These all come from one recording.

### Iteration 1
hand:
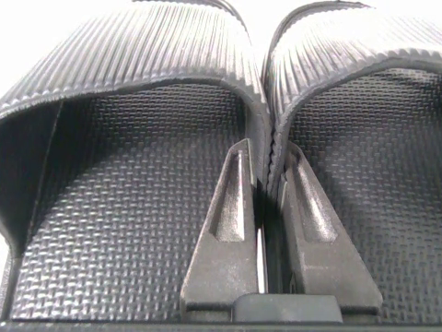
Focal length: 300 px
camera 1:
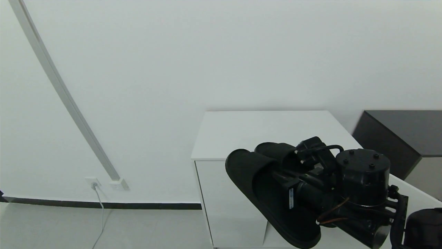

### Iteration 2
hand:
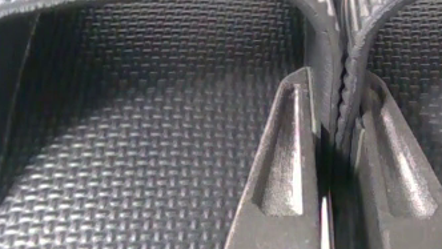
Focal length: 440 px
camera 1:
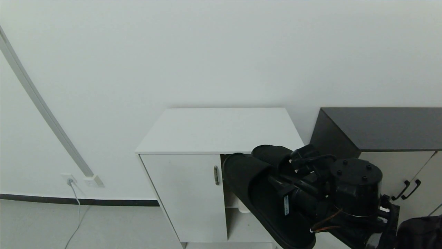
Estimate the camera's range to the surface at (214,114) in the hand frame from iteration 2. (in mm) ~172 mm
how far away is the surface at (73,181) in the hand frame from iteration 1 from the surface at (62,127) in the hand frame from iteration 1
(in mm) ~36 mm
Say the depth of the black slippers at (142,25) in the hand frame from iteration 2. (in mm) ~193 mm
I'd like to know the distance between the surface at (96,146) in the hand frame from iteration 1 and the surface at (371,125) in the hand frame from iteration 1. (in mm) ~168 mm
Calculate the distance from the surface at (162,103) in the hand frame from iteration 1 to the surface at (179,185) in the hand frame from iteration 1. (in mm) ~55 mm
